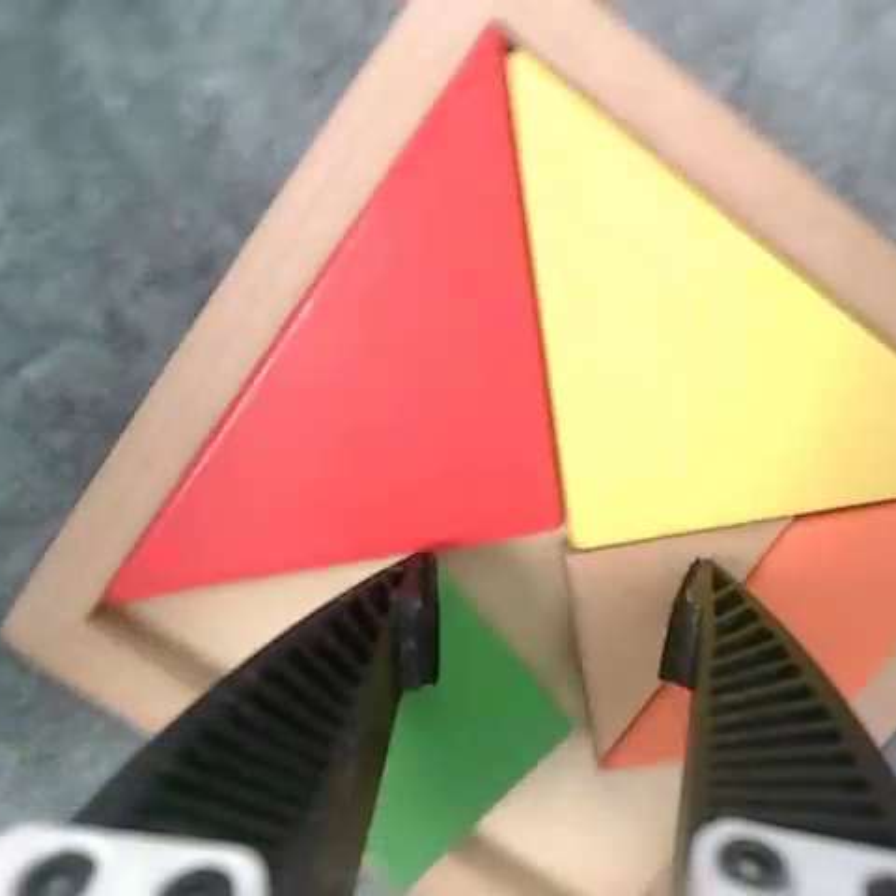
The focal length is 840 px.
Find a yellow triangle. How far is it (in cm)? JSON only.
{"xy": [725, 400], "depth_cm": 12.0}
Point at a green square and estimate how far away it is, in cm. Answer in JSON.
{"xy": [471, 732], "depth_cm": 13.3}
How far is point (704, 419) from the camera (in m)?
0.121
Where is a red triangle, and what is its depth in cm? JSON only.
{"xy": [389, 430], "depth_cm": 12.0}
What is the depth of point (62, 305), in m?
0.124
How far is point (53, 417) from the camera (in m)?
0.128
